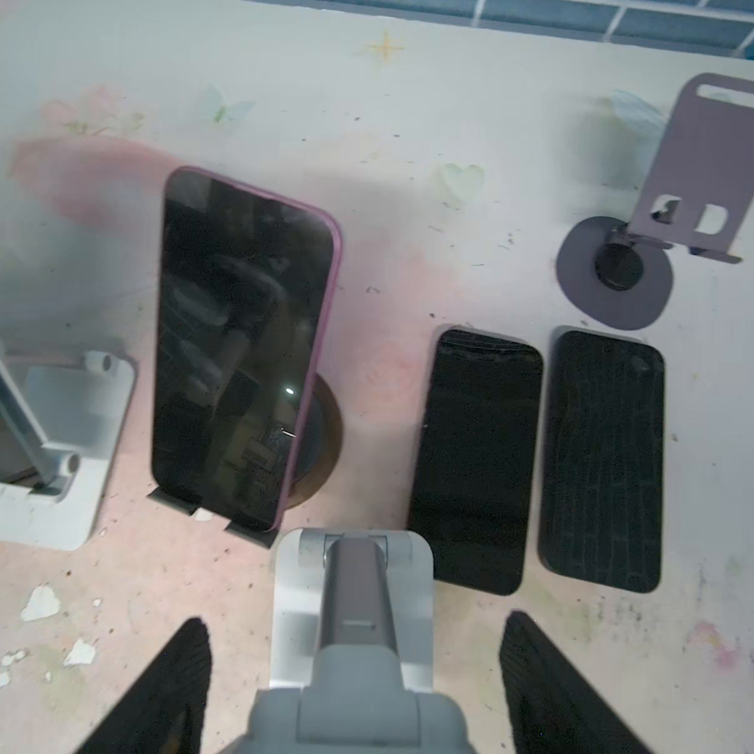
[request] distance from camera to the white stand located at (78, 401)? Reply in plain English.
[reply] In camera coordinates, the white stand located at (78, 401) has a depth of 26.9 cm.
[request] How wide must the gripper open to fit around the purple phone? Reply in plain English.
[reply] The purple phone has a width of 7.4 cm.
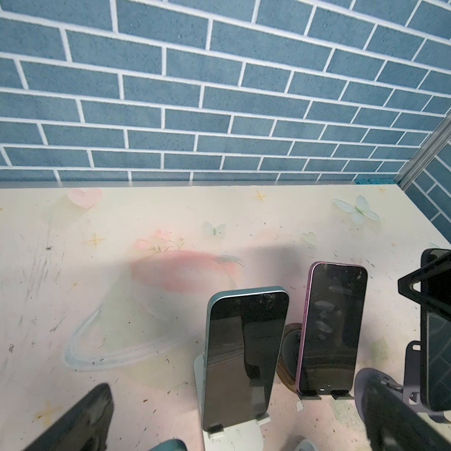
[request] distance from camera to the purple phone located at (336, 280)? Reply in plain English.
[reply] In camera coordinates, the purple phone located at (336, 280) has a depth of 28.4 cm.
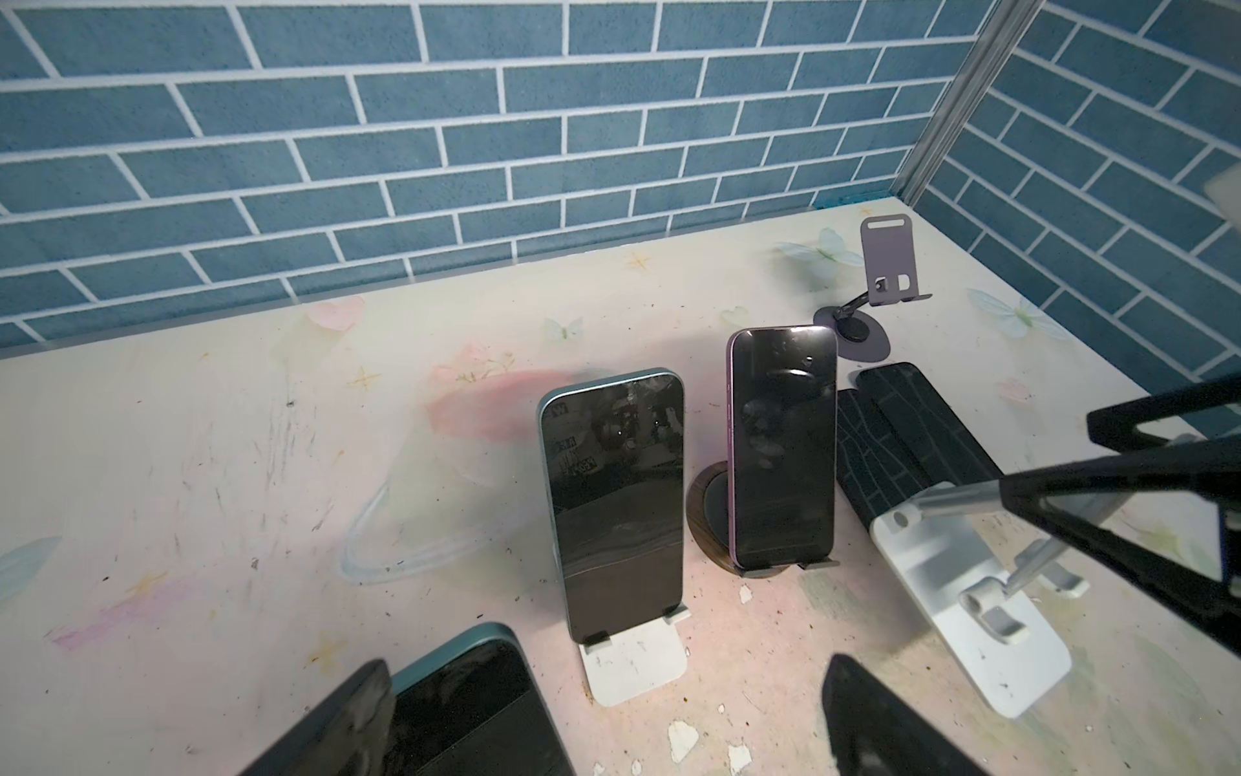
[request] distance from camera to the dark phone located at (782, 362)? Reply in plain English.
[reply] In camera coordinates, the dark phone located at (782, 362) has a depth of 26.7 cm.
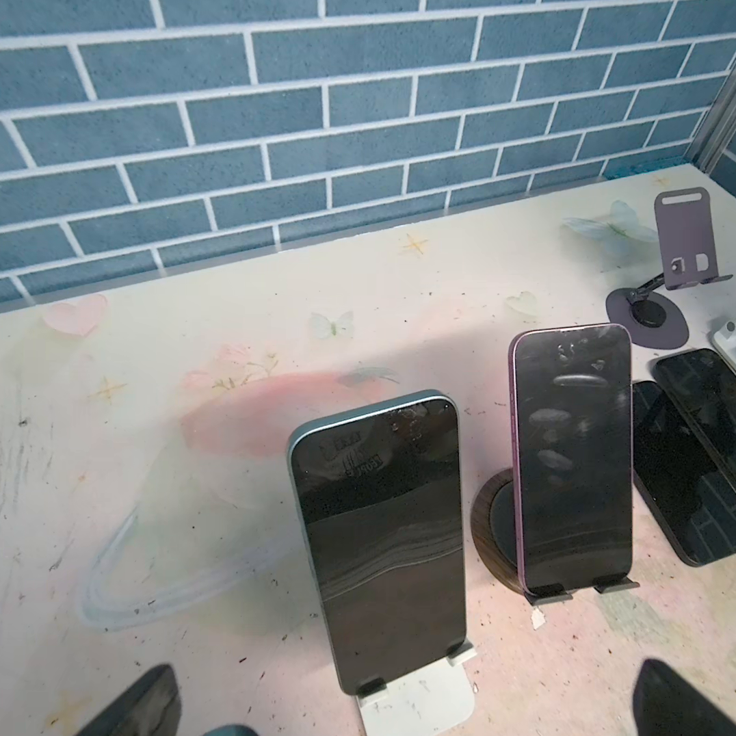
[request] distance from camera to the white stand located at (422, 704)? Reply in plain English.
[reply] In camera coordinates, the white stand located at (422, 704) has a depth of 26.4 cm.
